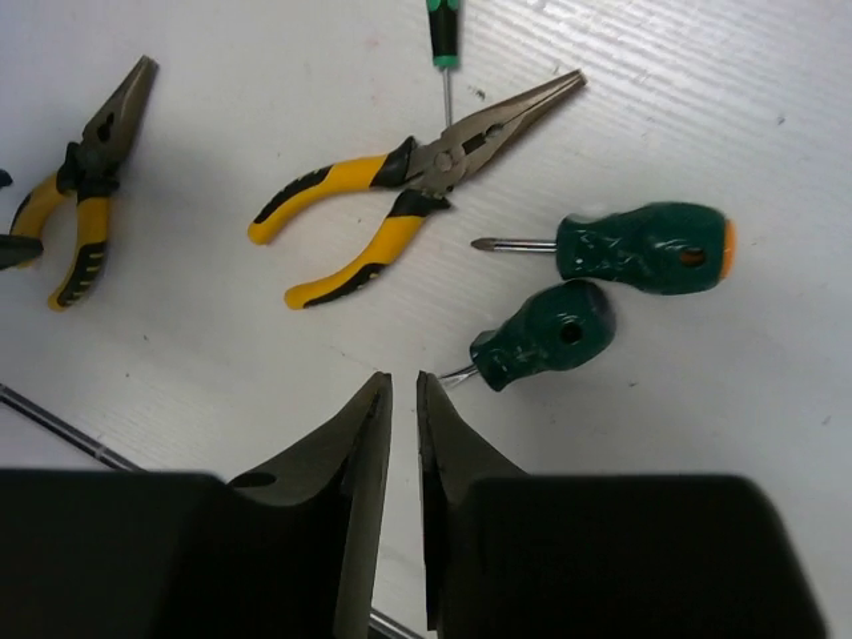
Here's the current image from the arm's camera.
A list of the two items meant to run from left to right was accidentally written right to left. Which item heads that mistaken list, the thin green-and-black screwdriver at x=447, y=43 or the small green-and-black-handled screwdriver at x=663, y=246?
The small green-and-black-handled screwdriver.
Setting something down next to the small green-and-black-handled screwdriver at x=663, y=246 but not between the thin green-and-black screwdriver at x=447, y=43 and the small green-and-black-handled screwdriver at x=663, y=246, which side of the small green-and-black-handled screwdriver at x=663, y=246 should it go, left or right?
Right.
